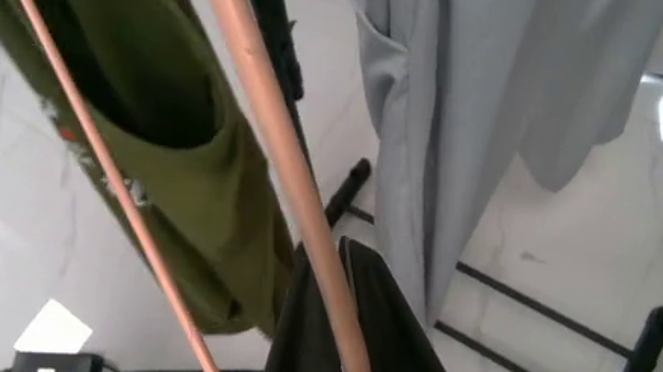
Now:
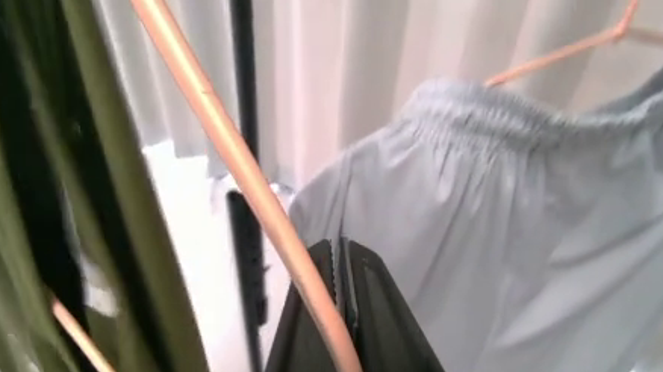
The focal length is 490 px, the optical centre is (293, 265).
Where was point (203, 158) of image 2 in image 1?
out of view
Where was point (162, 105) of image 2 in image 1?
out of view
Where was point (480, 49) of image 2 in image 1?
out of view
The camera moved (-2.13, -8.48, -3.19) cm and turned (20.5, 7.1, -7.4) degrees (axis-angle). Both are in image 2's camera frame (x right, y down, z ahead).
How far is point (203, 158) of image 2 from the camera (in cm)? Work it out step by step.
In image 1: out of view, so can't triangulate
Depth by eye ~ 185.8 cm
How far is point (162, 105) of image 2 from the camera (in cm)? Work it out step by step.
In image 1: out of view, so can't triangulate
Depth by eye ~ 175.0 cm
